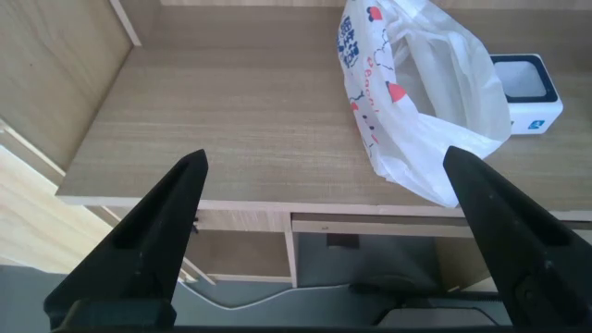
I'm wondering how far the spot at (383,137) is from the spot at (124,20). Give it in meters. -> Approximately 0.469 meters.
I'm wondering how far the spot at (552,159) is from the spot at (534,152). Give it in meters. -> Approximately 0.024 meters.
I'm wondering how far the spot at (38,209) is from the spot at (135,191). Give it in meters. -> Approximately 0.250 meters.
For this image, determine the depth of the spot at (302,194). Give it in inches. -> Approximately 15.5 inches.
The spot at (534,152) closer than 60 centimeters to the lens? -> Yes.
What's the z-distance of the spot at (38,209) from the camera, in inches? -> Approximately 20.4 inches.
